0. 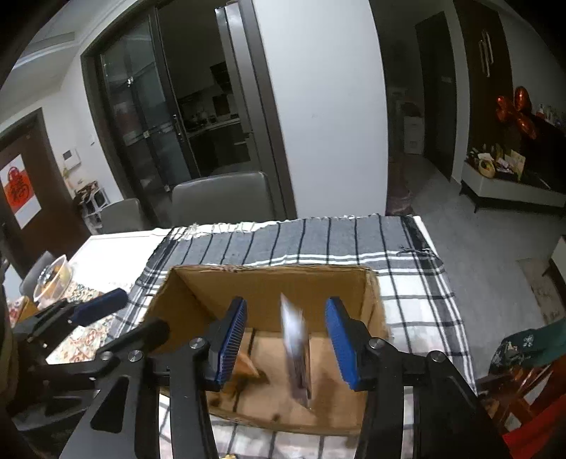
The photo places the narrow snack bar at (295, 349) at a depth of one hundred four millimetres.
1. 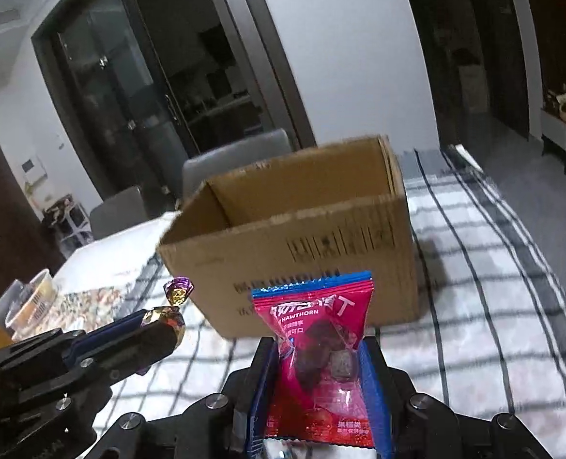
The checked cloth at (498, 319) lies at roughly two hundred twenty-seven millimetres from the camera.
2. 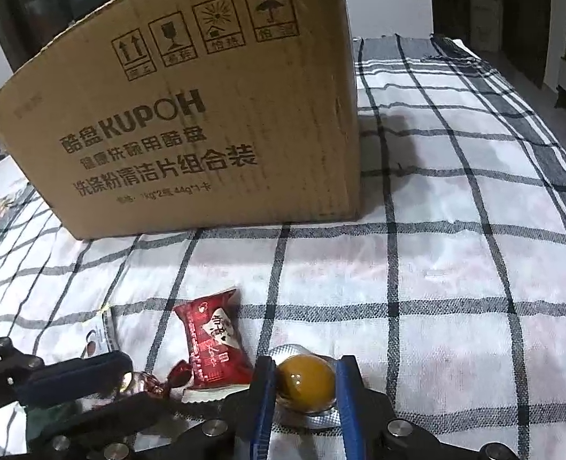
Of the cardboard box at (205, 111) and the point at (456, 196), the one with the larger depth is the point at (456, 196).
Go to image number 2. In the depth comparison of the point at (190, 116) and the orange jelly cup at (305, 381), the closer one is the orange jelly cup at (305, 381).
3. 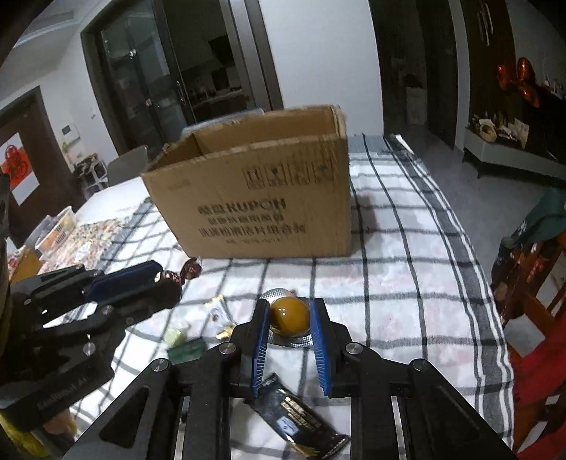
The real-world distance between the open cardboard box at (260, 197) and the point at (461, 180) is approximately two thousand eighty-two millimetres.
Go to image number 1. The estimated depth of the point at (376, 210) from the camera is two hundred millimetres.
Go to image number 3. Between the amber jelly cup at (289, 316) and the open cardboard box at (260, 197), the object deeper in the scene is the open cardboard box.
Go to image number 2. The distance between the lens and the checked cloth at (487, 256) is one hundred forty-seven millimetres.
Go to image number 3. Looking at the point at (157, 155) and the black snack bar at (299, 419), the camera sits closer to the black snack bar at (299, 419).
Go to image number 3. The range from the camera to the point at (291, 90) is one thousand one hundred fifty-five millimetres.
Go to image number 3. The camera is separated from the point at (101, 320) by seventy-six millimetres.
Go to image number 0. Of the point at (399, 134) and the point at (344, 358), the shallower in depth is the point at (344, 358).
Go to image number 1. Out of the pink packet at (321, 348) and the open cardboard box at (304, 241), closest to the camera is the pink packet.
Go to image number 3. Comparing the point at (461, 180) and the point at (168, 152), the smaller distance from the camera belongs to the point at (168, 152).
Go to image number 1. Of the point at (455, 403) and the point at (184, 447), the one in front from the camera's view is the point at (184, 447).
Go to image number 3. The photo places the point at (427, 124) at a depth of two thousand five hundred sixty millimetres.
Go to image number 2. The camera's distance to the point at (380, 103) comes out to two hundred eighty-six millimetres.
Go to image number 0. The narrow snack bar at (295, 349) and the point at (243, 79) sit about one thousand four hundred fifty-eight millimetres from each other.
